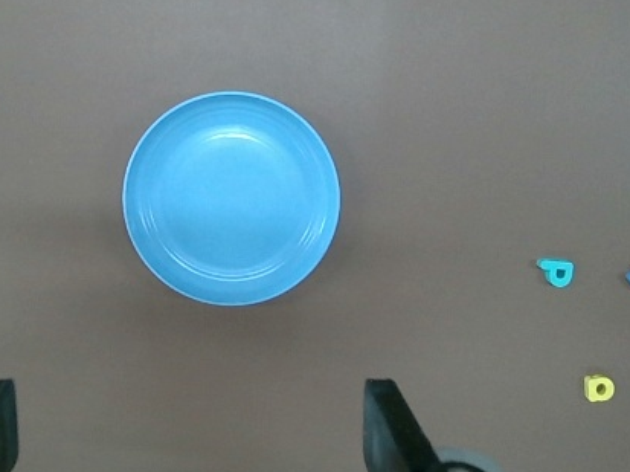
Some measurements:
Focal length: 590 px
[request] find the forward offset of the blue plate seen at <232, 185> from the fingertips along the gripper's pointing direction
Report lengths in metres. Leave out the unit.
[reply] 0.394
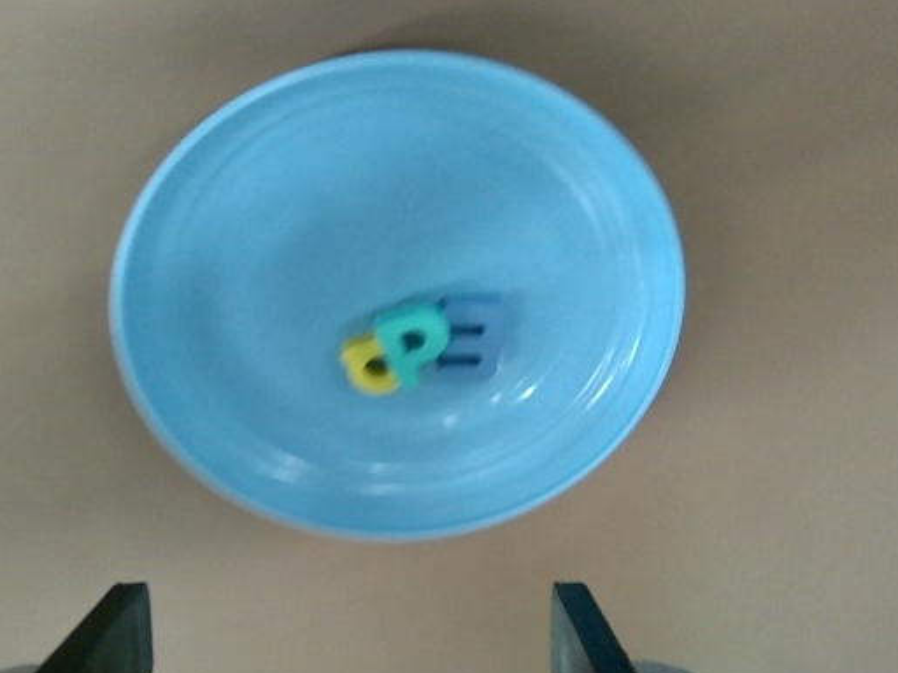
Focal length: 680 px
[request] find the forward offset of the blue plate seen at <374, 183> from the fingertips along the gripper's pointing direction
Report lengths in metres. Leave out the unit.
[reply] 0.073
